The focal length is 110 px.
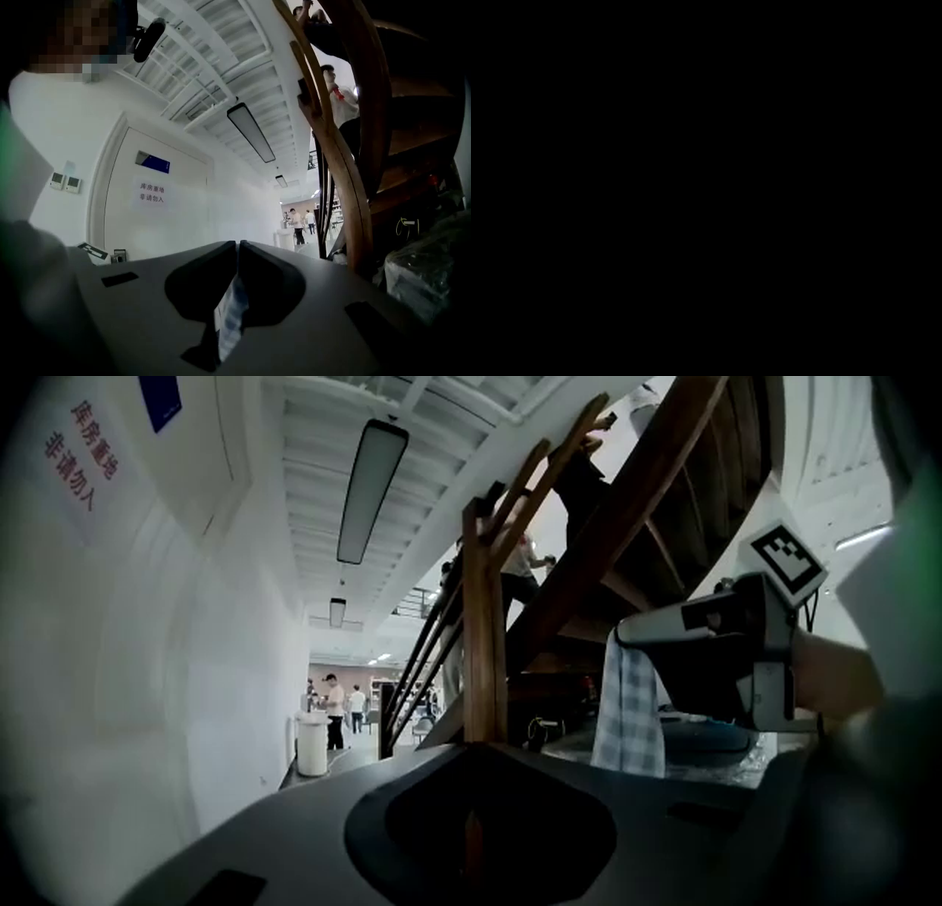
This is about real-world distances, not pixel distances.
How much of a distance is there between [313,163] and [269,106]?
348.0cm

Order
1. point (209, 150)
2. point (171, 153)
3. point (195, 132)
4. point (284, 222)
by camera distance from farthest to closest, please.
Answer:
point (284, 222)
point (209, 150)
point (195, 132)
point (171, 153)

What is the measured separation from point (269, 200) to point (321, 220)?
180.5cm

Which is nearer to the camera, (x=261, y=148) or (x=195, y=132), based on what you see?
(x=195, y=132)

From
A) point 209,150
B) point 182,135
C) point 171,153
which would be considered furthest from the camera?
point 209,150

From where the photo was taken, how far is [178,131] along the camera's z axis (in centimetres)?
104.0

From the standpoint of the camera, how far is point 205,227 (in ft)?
3.559

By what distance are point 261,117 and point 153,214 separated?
161.2 cm

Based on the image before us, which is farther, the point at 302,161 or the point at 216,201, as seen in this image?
the point at 302,161

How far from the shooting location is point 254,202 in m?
2.353

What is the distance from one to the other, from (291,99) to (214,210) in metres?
1.516

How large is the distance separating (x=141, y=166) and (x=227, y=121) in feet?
3.826

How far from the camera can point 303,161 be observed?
2.362 m

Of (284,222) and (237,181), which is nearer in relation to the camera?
(237,181)

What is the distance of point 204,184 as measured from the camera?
1.221 metres

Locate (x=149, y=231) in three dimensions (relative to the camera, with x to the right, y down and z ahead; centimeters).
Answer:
(-59.3, 29.7, 63.2)

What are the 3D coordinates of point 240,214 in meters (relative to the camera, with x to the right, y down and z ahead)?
(0.082, 0.416, 1.740)

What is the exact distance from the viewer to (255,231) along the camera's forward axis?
2076 mm

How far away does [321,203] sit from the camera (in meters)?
1.484

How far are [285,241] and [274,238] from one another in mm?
346

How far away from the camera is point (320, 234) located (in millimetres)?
1934

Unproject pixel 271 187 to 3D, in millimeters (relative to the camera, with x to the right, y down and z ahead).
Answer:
(1398, -13, 4182)

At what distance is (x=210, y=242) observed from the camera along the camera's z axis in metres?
1.077
